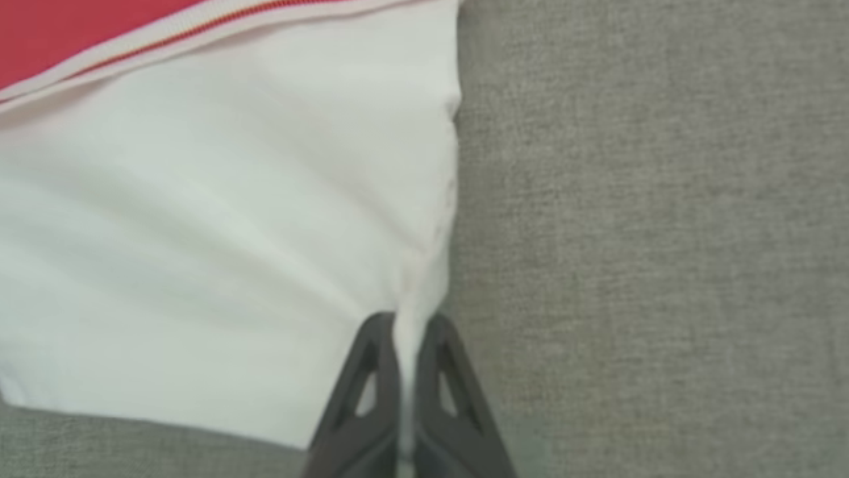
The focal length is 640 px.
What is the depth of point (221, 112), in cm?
15.5
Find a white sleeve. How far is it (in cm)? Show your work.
Pixel: (167, 237)
Endpoints: (148, 65), (261, 441)
Size in the image = √((261 - 148)² + (441 - 65)²) = 393 px
Physical size ≈ 9.7 cm
Depth = focal length × physical size / size in the image = 640 × 9.7 / 393 = 15.8 cm
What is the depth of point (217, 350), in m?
0.148
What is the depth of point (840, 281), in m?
0.142
